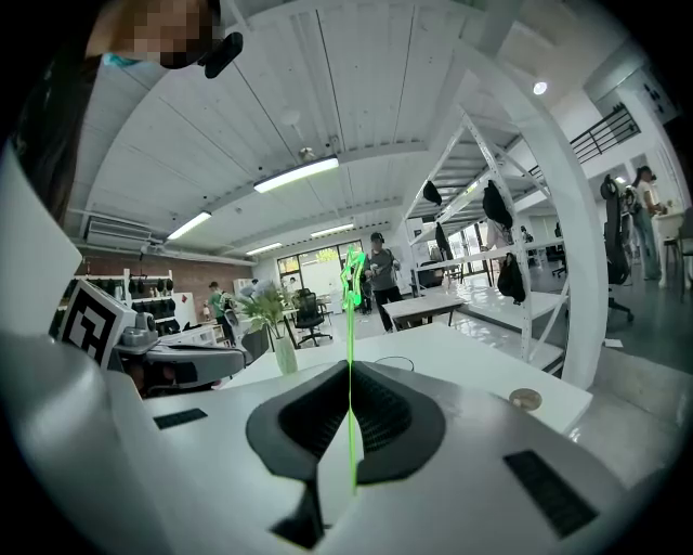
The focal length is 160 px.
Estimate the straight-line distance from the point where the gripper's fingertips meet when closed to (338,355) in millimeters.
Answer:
626

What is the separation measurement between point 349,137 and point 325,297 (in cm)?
440.1

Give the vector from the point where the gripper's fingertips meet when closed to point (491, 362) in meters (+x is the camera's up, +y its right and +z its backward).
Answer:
(-0.174, 0.400, -0.227)

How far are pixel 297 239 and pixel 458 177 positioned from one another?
490.3cm

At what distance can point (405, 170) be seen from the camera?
3323mm

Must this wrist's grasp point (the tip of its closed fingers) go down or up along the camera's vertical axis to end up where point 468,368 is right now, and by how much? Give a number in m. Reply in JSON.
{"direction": "down", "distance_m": 0.189}

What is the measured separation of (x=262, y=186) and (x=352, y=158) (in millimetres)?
1588

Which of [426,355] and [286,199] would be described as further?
[286,199]

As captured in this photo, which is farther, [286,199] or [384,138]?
[286,199]

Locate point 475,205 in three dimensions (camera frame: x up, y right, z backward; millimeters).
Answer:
(675, 1164, -1184)

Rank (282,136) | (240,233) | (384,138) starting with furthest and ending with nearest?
1. (240,233)
2. (384,138)
3. (282,136)

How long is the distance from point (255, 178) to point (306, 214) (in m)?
2.22

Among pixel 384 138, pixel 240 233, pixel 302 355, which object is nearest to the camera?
pixel 302 355

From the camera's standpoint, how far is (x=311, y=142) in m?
2.10

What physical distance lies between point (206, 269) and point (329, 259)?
4794 millimetres

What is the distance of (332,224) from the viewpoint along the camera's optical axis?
17.380 ft

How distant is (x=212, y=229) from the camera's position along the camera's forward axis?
3.83 m

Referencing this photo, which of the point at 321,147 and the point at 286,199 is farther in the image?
the point at 286,199

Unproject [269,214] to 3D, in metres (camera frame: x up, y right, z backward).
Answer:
(1.815, -2.166, -4.084)

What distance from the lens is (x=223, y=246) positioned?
5165 mm

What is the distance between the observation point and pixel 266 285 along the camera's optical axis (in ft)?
1.53

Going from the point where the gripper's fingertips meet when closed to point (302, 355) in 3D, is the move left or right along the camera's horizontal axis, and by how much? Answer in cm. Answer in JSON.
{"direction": "left", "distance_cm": 20.8}

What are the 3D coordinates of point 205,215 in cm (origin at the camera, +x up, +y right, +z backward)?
(127.1, -279.7, -248.7)

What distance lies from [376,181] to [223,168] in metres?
3.28

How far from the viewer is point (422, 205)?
2.29 meters

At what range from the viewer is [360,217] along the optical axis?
5452 millimetres

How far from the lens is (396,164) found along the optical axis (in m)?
3.04
